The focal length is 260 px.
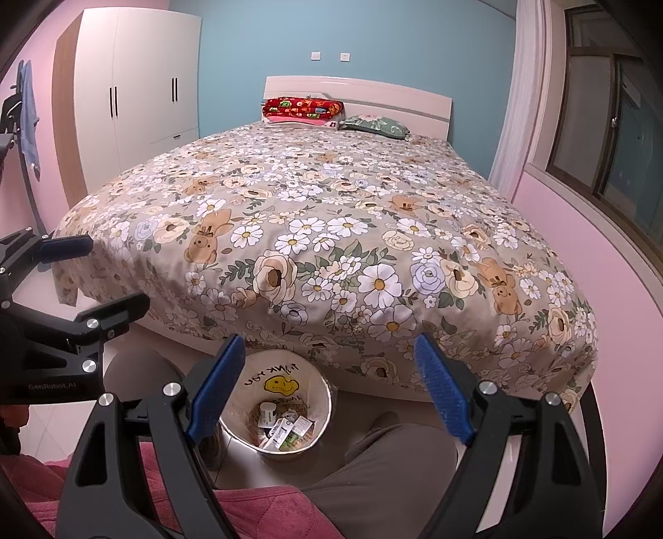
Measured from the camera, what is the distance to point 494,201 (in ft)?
2.711

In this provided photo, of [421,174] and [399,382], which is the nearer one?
[399,382]

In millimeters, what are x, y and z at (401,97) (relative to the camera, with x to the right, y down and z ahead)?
(668, -1594, 1867)

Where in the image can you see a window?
(613,137)

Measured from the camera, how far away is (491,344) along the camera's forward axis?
392mm

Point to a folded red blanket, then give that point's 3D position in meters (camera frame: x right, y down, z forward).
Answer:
[305, 109], at (-0.187, -1.283, 1.714)

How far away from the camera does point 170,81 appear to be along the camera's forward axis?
64.27 inches

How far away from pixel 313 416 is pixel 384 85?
8.189 feet

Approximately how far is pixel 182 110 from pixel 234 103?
60.4 cm

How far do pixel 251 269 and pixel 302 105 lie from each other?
1.812 meters

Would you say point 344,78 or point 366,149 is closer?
point 366,149

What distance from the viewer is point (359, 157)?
106.8 centimetres

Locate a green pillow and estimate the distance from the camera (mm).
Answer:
[375,125], 1778 mm

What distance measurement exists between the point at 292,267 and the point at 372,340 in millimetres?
192

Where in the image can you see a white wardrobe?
(137, 83)

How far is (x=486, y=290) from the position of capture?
414 millimetres

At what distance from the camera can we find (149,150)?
1807mm

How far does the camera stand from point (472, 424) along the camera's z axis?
0.067 m

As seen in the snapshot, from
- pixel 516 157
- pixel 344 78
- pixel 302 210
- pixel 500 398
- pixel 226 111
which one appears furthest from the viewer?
pixel 226 111

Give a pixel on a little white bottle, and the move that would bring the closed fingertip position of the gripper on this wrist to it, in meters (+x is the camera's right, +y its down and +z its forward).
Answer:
[268,413], offset (-0.175, 0.371, 0.511)

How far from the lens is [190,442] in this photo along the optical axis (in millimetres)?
62

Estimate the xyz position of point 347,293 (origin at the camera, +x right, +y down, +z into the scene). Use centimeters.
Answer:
(3.0, 3.6, 42.3)
